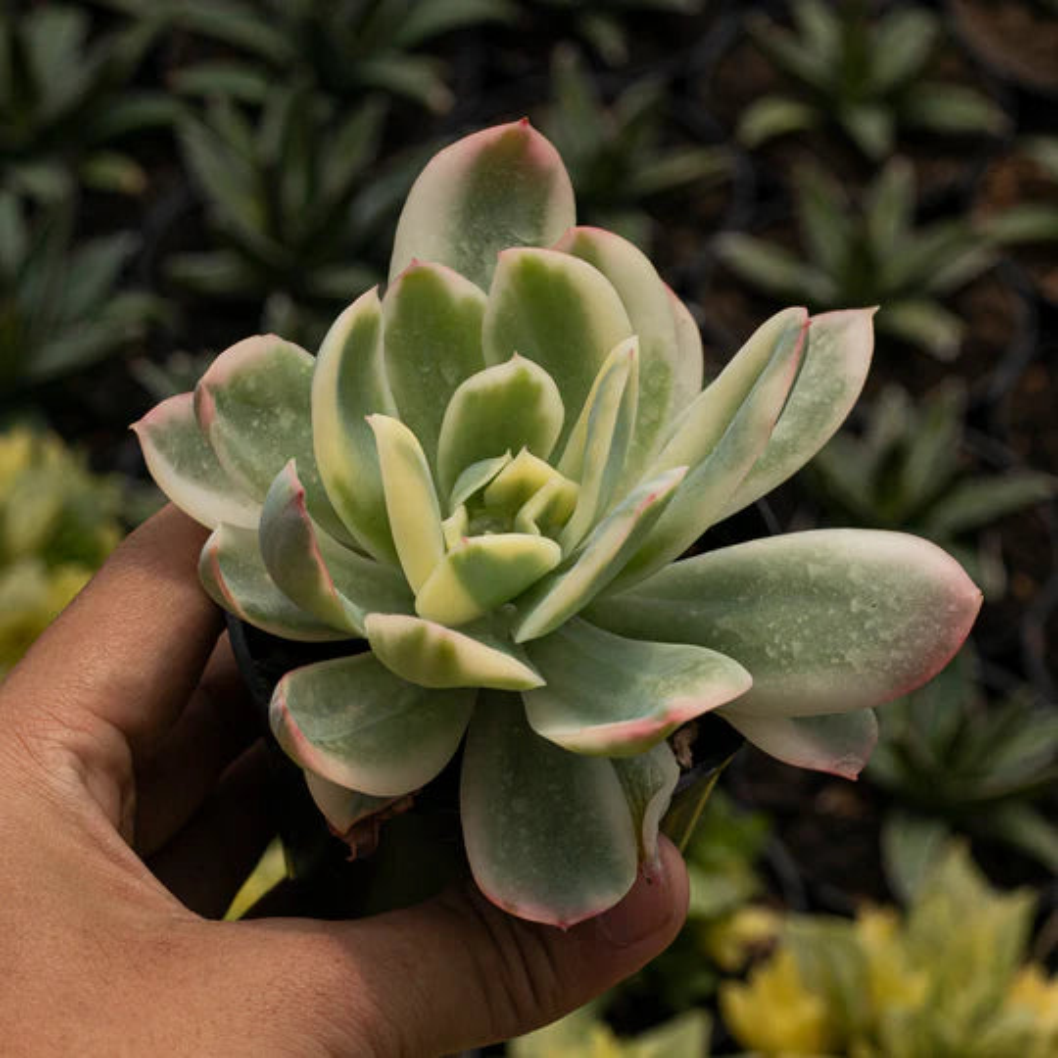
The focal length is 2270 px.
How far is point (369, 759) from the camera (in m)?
0.370
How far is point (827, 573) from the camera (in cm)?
38.3
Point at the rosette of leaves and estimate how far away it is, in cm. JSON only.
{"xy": [541, 533], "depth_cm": 39.2}
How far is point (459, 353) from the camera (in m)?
0.402
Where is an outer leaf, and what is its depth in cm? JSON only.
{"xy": [810, 616], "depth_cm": 38.1}
